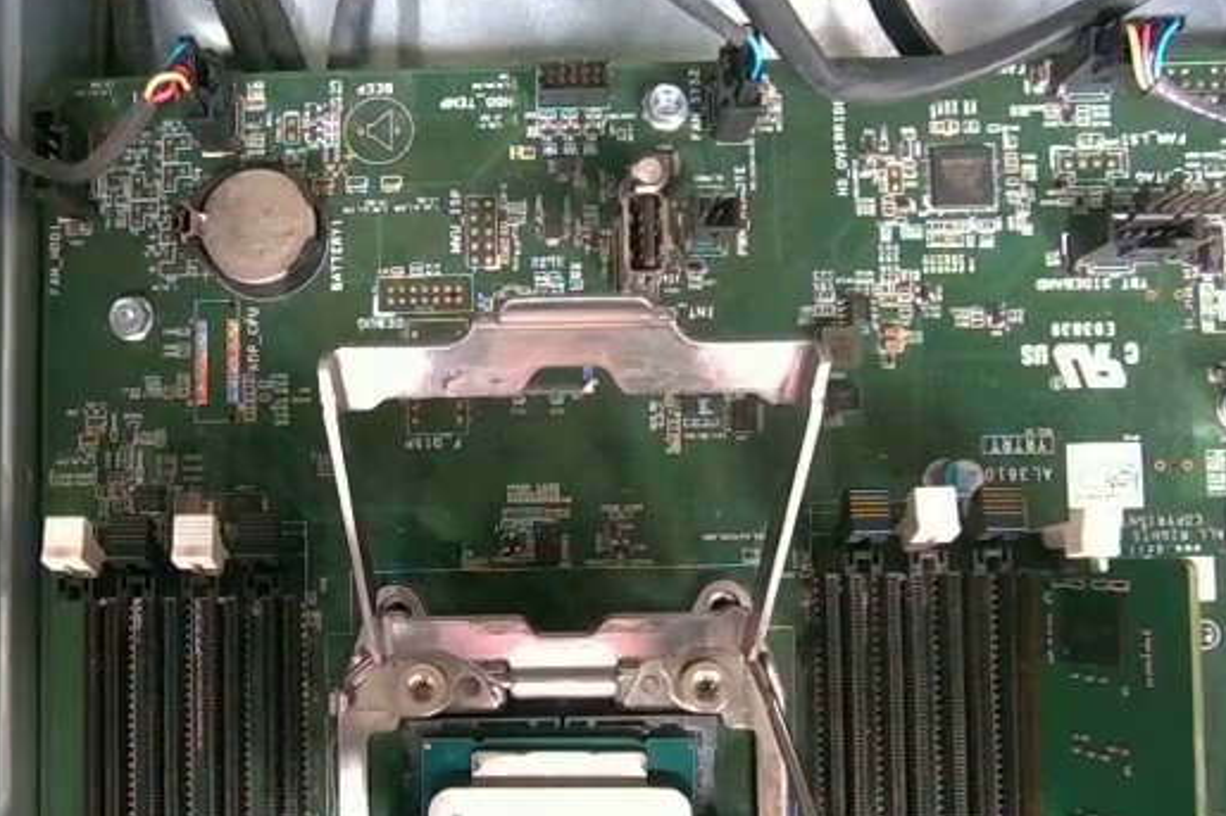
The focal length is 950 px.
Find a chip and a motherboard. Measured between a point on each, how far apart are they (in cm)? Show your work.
Chip: pixel (960, 167), depth ≈ 16.4 cm
Motherboard: pixel (1017, 638), depth ≈ 15.5 cm
Gap in the image plane ≈ 8.1 cm
Depth gap = 16.4 − 15.5 = 0.9 cm
Distance = √(gap in the image plane² + depth gap²) = √(8.1² + 0.9²) = 8.1 cm
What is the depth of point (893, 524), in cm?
15.5
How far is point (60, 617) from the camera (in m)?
0.162
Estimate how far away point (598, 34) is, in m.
0.180
